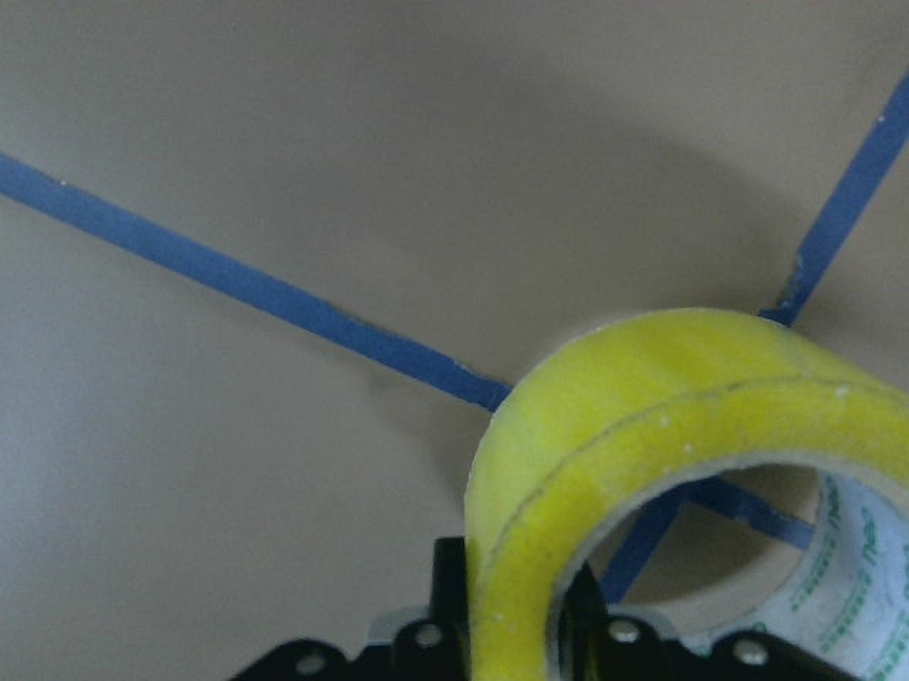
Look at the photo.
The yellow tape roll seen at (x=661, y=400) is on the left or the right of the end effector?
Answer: right
